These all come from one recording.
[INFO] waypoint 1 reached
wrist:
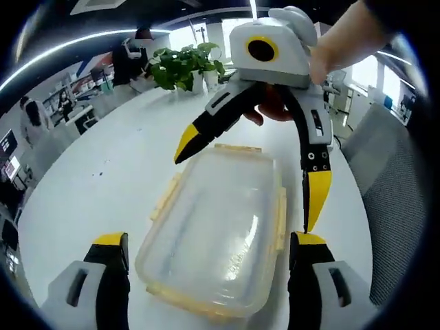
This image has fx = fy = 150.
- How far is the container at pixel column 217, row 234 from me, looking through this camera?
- about 17.5 centimetres
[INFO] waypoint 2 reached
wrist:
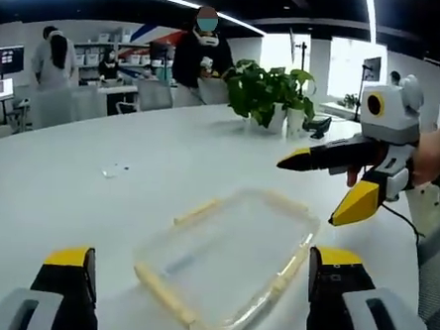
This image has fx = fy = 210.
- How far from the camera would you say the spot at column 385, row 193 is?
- about 14.5 centimetres
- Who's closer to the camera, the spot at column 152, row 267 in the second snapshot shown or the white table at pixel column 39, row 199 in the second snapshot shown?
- the spot at column 152, row 267 in the second snapshot shown
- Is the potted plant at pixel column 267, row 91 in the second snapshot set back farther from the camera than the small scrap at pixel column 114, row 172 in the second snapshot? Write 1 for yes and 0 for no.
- 1
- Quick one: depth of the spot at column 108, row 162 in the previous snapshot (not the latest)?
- about 32.7 centimetres
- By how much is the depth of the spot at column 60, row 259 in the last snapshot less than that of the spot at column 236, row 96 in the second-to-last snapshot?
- 8.6 centimetres
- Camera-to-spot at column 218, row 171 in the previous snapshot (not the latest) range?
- about 26.1 centimetres
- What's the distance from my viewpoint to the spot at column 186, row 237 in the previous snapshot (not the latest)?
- about 17.5 centimetres
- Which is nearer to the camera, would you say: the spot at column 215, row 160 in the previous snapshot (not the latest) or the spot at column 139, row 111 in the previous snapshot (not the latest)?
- the spot at column 215, row 160 in the previous snapshot (not the latest)
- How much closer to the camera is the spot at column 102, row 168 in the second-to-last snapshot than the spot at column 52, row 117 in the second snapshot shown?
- 62.5 centimetres
